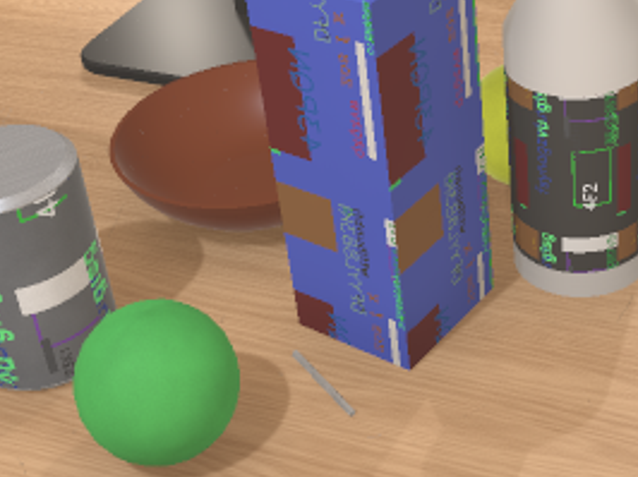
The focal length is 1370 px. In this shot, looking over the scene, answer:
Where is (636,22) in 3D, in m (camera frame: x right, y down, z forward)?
(0.141, -0.096, 0.603)

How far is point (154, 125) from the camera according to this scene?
0.801m

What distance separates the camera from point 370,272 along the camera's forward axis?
0.623 meters

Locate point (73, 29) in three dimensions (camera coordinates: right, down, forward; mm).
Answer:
(-177, -150, 984)

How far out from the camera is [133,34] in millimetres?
944

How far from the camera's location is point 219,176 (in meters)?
0.794

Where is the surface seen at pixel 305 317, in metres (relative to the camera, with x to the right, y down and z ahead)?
(-0.006, 0.039, 0.675)

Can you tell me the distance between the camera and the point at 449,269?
64.6 centimetres

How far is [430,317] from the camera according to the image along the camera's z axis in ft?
2.114

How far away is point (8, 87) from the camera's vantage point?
36.36 inches

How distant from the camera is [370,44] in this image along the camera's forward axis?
21.45 inches

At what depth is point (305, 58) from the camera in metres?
0.574
